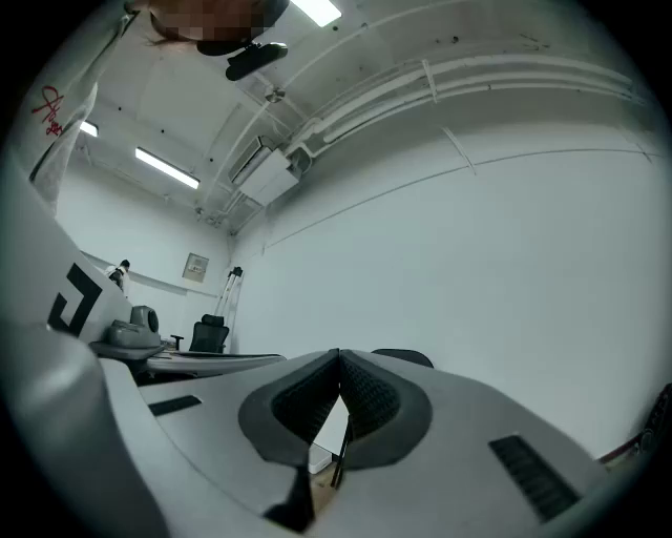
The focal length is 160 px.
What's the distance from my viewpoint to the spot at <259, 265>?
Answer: About 2.13 metres.
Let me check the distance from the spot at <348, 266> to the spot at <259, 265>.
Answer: About 1.51 metres.
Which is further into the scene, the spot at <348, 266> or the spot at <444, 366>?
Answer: The spot at <348, 266>.
